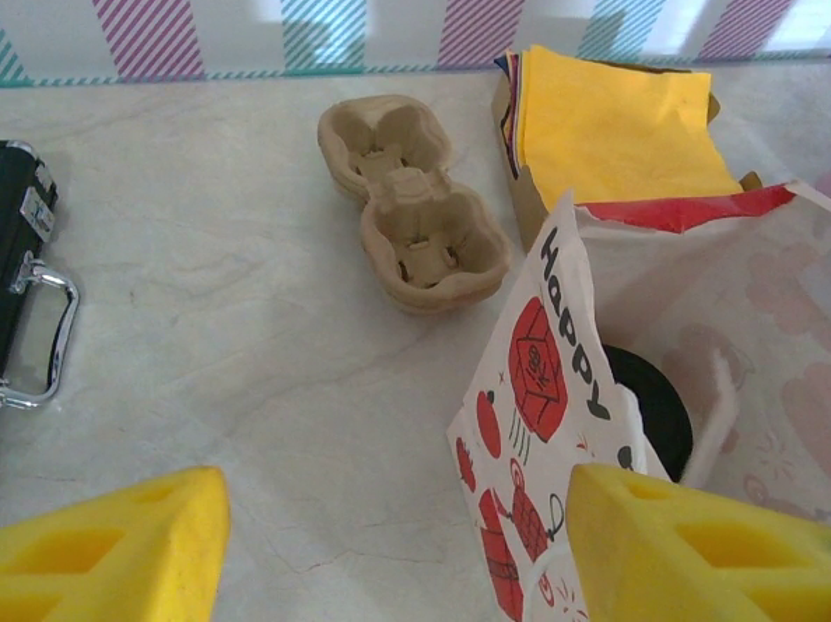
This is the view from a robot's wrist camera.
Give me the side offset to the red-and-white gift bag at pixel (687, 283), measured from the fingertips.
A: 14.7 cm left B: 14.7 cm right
B
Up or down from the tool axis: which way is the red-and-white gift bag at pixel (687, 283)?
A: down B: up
A
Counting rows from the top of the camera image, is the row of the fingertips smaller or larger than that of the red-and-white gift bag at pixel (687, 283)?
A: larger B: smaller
A
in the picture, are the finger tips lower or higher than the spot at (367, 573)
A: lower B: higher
B
